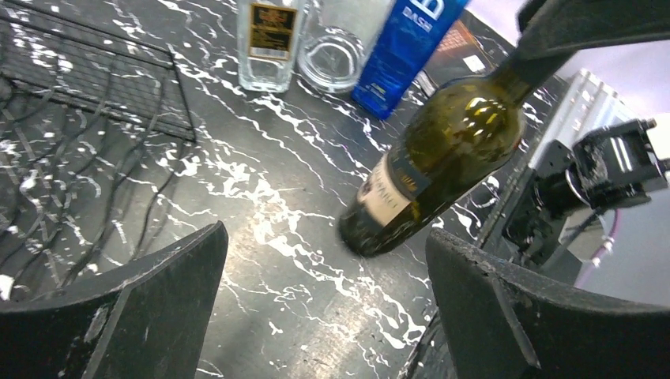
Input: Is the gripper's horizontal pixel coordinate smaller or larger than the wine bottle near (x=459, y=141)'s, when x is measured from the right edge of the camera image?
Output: larger
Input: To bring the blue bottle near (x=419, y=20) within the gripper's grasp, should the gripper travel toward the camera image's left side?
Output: no
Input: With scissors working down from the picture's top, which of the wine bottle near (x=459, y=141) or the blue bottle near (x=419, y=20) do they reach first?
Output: the blue bottle
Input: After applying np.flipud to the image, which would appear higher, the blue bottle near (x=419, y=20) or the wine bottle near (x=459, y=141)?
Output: the wine bottle
